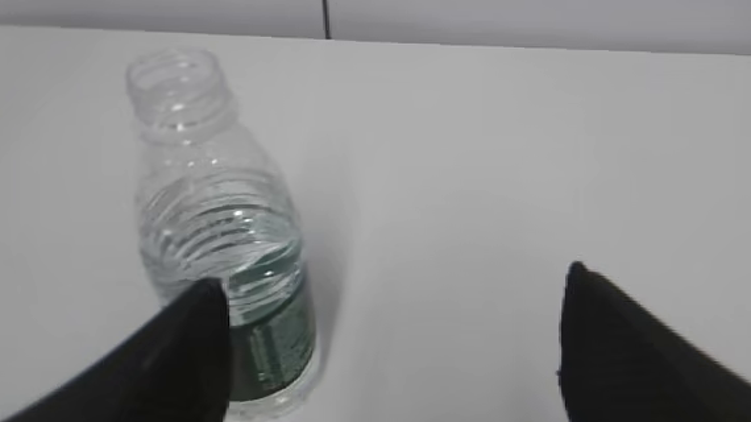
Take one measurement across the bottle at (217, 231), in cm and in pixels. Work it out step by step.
Physical size: about 5.7 cm
Endpoints: (142, 261), (292, 203)
Size in the image = sqrt((292 - 142)^2 + (261 - 203)^2) = 161 px
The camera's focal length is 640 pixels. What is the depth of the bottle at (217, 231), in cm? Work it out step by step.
Distance from the camera = focal length * physical size / size in the image = 640 * 5.7 / 161 = 22.7 cm
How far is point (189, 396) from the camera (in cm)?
9.7
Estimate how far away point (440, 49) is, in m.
0.536
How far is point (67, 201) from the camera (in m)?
0.401
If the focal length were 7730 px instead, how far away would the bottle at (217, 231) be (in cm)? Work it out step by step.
Distance from the camera = focal length * physical size / size in the image = 7730 * 5.7 / 161 = 273.7 cm
